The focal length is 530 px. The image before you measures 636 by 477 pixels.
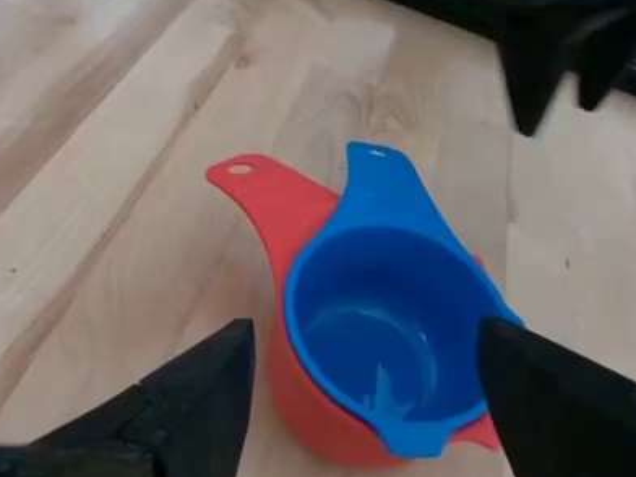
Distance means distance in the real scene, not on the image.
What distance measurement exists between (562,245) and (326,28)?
0.733 ft

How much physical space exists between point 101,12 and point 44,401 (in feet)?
0.83

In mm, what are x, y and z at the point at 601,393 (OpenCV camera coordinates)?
(38, 21, 71)

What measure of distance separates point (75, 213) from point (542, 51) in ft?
0.70

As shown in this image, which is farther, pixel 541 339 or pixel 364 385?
pixel 364 385

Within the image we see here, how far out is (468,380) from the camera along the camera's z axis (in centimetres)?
19.2

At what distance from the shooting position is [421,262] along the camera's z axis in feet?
0.69

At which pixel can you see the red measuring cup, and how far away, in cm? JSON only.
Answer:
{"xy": [315, 421], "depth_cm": 17.9}

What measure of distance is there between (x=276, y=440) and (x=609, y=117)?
0.36 metres

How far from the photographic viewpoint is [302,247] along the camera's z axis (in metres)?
0.19

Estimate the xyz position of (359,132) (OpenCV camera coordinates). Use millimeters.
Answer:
(25, -64, 321)

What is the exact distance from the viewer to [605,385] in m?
0.07

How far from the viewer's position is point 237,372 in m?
0.09

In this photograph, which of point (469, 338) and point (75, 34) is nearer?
point (469, 338)

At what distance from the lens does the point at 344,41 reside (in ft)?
1.26

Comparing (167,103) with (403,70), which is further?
(403,70)

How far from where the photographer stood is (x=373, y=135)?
32.2 cm

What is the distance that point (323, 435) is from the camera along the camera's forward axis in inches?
7.20
